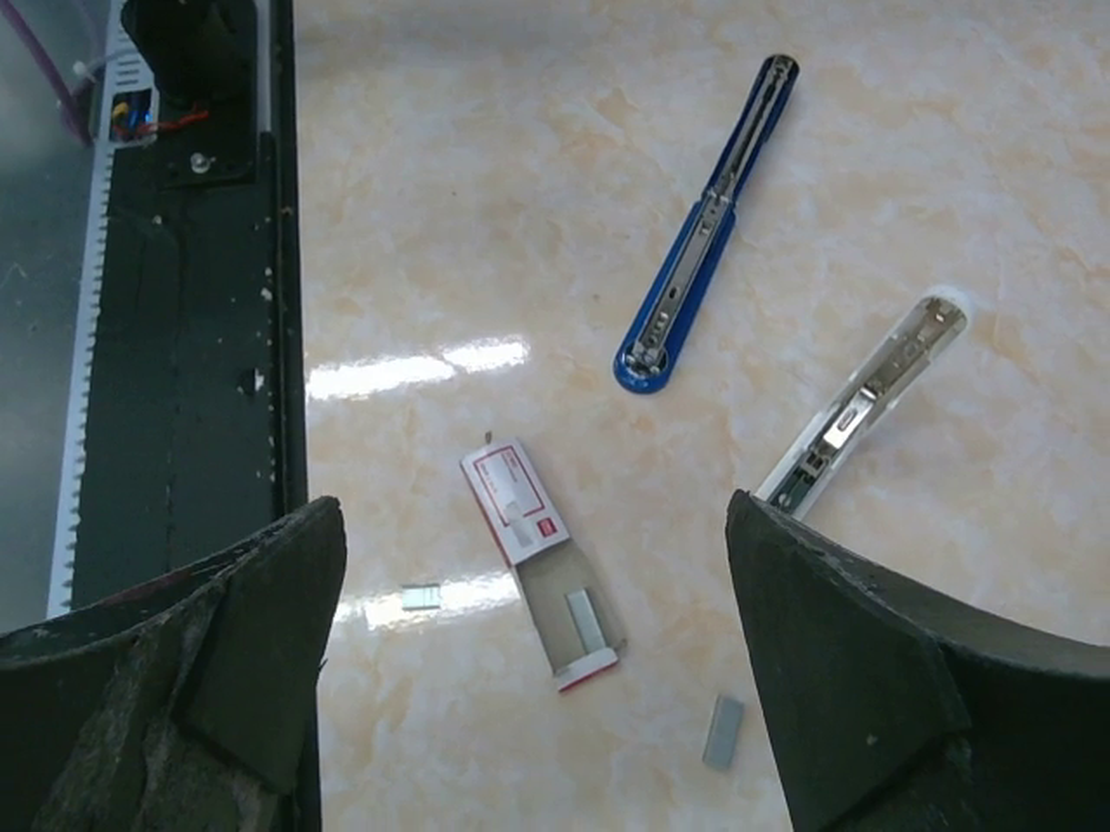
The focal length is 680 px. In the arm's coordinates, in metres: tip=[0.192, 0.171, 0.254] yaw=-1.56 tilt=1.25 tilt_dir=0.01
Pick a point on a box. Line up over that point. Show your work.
Box: pixel (557, 579)
Going straight down, the gripper lands at: (536, 622)
Gap right in the picture ≈ 0.011 m
Gap up in the picture ≈ 0.024 m
Picture right, in the arm's axes = (cos(yaw), sin(yaw)) = (cos(-1.56), sin(-1.56)) = (0.011, -1.000)
Picture up, in the arm's axes = (-sin(yaw), cos(yaw)) = (1.000, 0.011)
Move = gap right × picture right + gap up × picture up = 0.011 × (0.011, -1.000) + 0.024 × (1.000, 0.011) = (0.024, -0.011) m
New position = tip + move = (0.192, 0.171) + (0.024, -0.011) = (0.216, 0.160) m
Distance to move = √(0.024² + (-0.011)²) = 0.026 m
Already lined up (within 0.02 m)? 0.026 ≥ 0.02, so no
